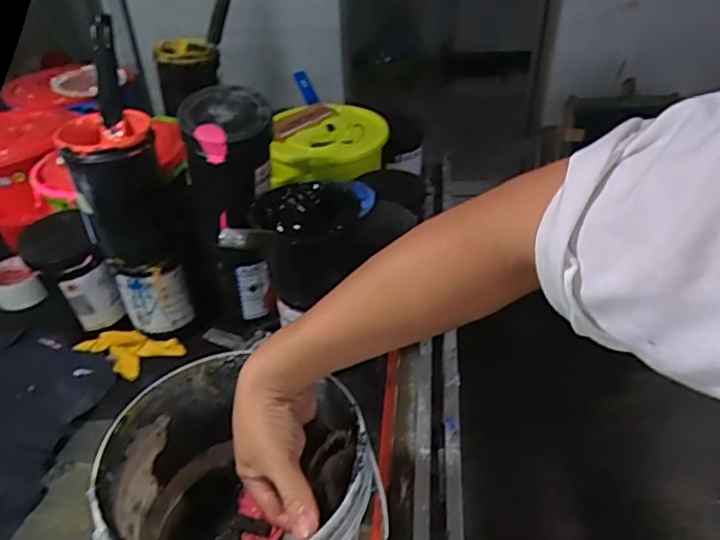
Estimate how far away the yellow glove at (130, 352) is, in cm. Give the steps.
Opposite edges: (73, 346), (187, 351)
Physical size ≈ 16.2 cm
Size in pixels = sqrt((187 - 73)^2 + (351 - 346)^2) = 114 px
Focal length ≈ 590 px
Depth = focal length * physical size / size in pixels = 590 * 16.2 / 114 = 83.8 cm
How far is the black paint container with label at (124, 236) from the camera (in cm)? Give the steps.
Opposite edges: (99, 113), (163, 334)
Physical size ≈ 30.9 cm
Size in pixels = sqrt((163 - 99)^2 + (334 - 113)^2) = 230 px
Depth = focal length * physical size / size in pixels = 590 * 30.9 / 230 = 79.3 cm
